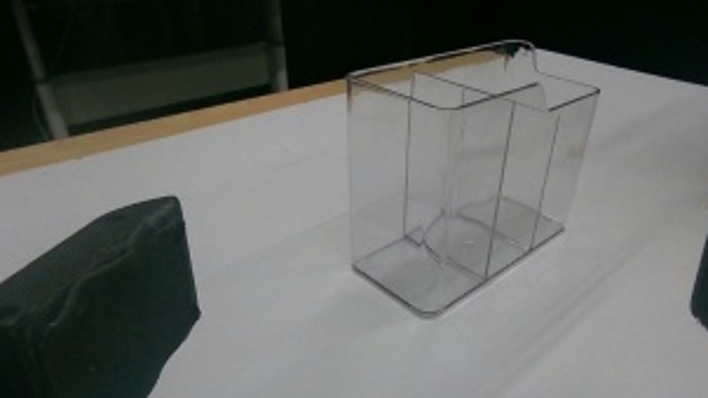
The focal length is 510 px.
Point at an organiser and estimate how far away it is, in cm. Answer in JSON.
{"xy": [472, 122], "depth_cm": 19.5}
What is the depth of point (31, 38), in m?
1.373
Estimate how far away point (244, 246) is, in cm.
28.1
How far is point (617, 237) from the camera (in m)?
0.307
